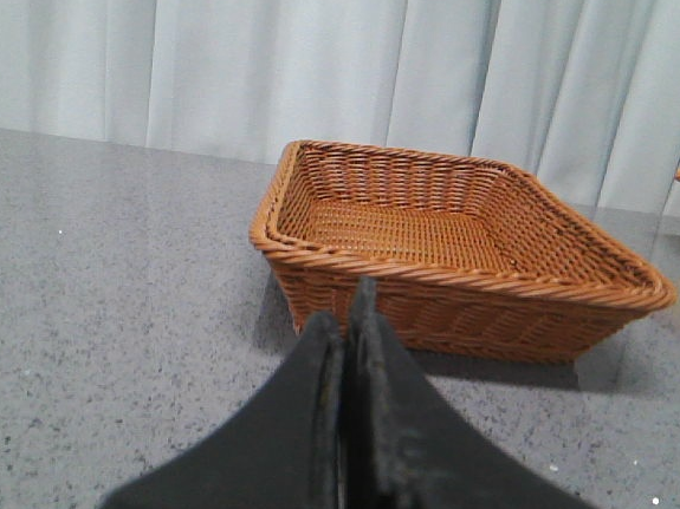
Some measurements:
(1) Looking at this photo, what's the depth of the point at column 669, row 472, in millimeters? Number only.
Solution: 277
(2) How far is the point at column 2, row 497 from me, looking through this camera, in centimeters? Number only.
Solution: 22.0
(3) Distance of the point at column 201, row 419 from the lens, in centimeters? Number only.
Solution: 27.3
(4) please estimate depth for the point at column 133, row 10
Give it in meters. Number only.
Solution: 0.715
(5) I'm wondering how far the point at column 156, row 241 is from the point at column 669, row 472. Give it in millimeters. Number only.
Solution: 378
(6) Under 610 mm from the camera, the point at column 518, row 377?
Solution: yes
